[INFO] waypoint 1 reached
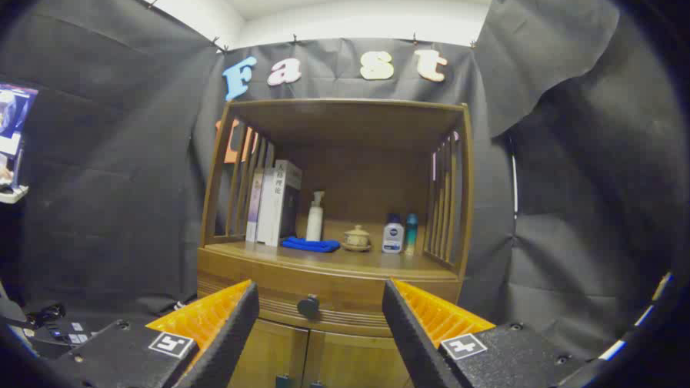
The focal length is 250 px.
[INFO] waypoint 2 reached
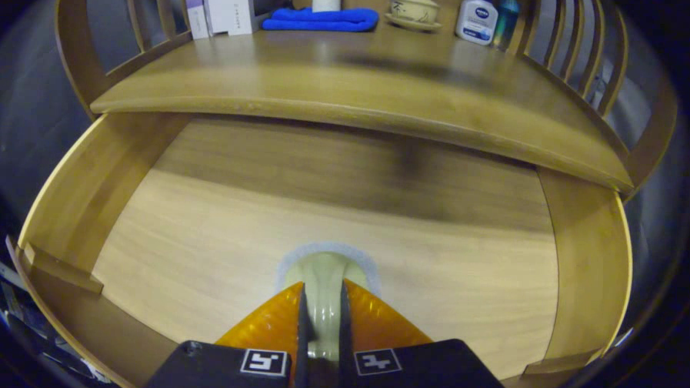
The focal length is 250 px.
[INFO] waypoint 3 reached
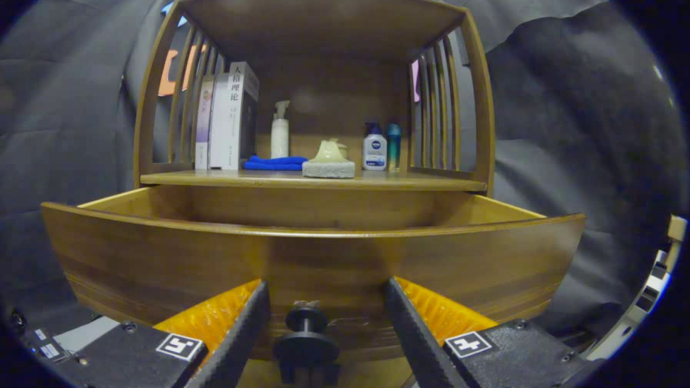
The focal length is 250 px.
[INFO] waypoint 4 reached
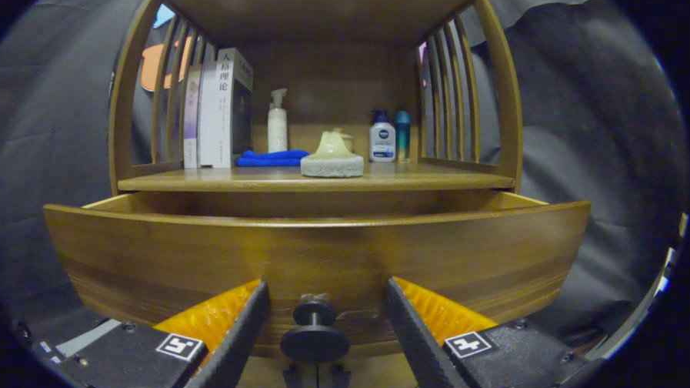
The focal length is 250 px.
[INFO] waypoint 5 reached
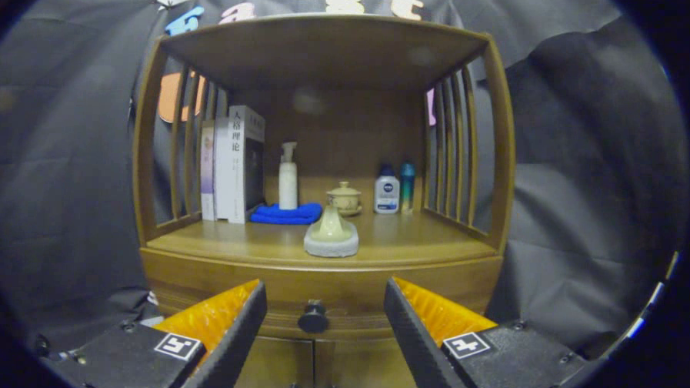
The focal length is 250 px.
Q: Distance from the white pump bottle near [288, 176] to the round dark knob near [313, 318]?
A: That's roughly 39.3 cm.
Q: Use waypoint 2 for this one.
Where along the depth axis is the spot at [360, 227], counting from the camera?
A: Approximately 19.3 cm.
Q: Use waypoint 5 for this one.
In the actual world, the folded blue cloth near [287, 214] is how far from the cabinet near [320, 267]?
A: Looks like 22.3 cm.
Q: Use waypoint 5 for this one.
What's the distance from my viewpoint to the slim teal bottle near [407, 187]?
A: It's about 60.6 cm away.
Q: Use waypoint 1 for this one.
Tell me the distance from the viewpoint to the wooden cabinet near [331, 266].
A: It's 46.8 cm away.
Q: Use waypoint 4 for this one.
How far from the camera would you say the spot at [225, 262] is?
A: Looks like 13.2 cm.
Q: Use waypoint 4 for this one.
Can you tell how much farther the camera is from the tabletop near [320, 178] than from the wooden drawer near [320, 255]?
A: 11.8 cm behind.
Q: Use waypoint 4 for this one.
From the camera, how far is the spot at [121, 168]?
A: Approximately 21.8 cm.
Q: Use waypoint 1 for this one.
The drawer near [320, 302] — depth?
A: Approximately 40.5 cm.
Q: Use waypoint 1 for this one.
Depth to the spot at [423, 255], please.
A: Close to 67.0 cm.
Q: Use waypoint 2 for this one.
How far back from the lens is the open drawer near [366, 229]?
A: Its depth is about 19.2 cm.
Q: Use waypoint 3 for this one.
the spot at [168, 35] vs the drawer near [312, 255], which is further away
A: The spot at [168, 35] is deeper.
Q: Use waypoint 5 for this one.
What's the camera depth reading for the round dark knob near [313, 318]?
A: Around 24.7 cm.
